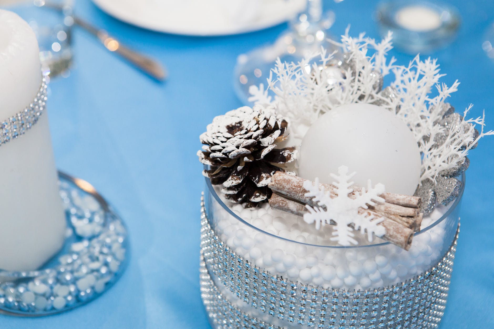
[request] I'd like the distance from the camera to the white snowflake ornament at (345, 208). Report lengths in centimeters.
[reply] 41 centimeters
[request] Depth to the clear glass bowl at (327, 254), please. Report lengths in centimeters.
[reply] 42 centimeters
[request] How far is the white snowflake ornament at (345, 208) from the cinnamon stick bundle at (388, 210) in centimeters?
[reply] 3 centimeters
[request] I need to know which of point (58, 232) and point (404, 274) is farther from the camera.
[reply] point (58, 232)
[request] Depth to the cinnamon stick bundle, please. Report lengths in centimeters.
[reply] 42 centimeters
[request] So how far away from us is the white ball ornament at (362, 148) in this picture in centimeters?
[reply] 44 centimeters
[request] how far away is point (21, 135) from the camera in this shot
Report lengths in centimeters.
[reply] 48 centimeters
[request] I need to know if point (224, 273) is closer than 30 centimeters to the camera. (Y/N)
[reply] N
